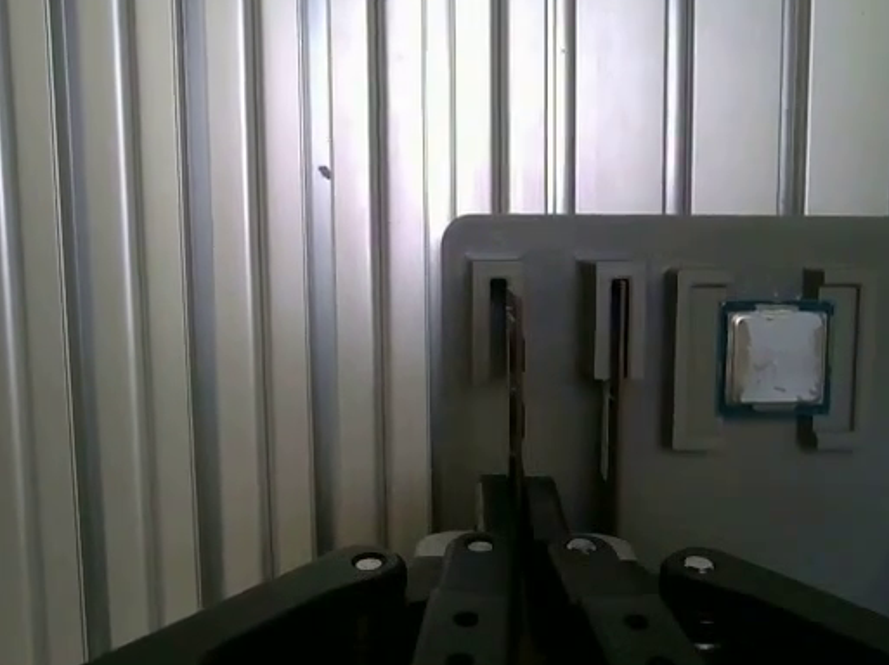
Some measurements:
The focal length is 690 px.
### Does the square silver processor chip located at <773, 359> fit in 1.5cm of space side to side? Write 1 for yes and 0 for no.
0

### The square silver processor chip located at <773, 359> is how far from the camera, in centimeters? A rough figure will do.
21

